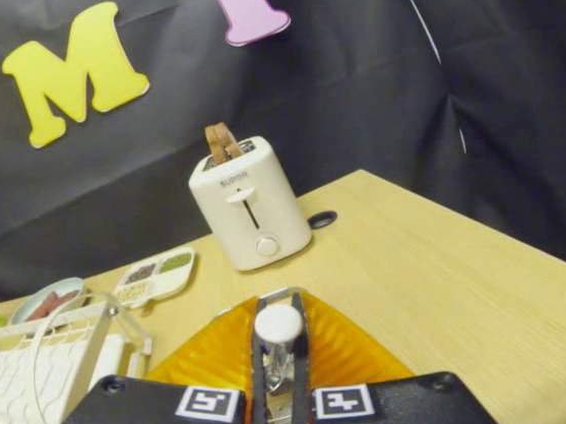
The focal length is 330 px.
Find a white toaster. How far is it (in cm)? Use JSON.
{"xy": [242, 190], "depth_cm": 38.9}
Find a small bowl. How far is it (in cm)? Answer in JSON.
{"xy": [70, 285], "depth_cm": 55.5}
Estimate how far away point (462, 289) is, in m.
0.226
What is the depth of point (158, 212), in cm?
70.9
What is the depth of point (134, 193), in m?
0.697
